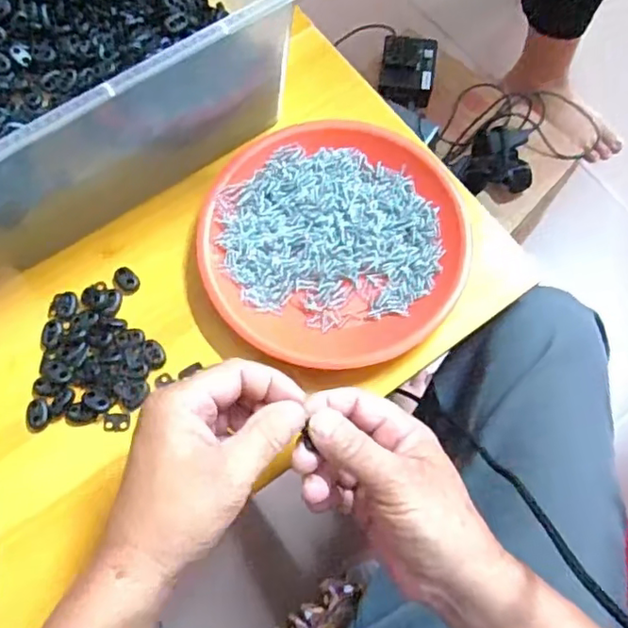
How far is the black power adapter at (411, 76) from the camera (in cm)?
80.9
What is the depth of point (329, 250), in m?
0.439
